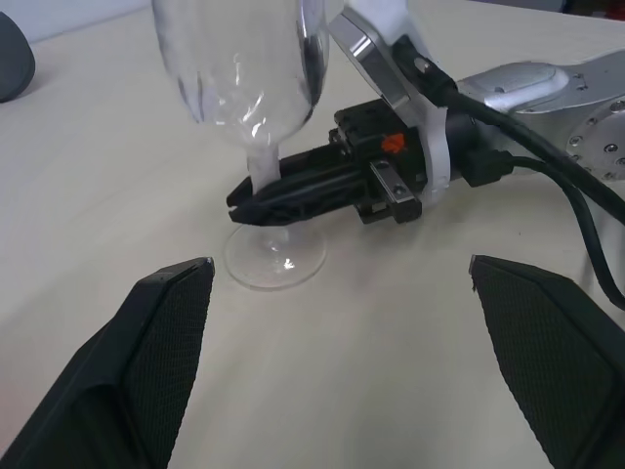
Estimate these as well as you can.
The spot at (371,209) is farther from the camera than the spot at (187,355) by 6 inches.
The picture puts the spot at (361,342) at a depth of 8 inches.
Out of the spot at (309,300) and the spot at (404,33), closest to the camera is the spot at (404,33).
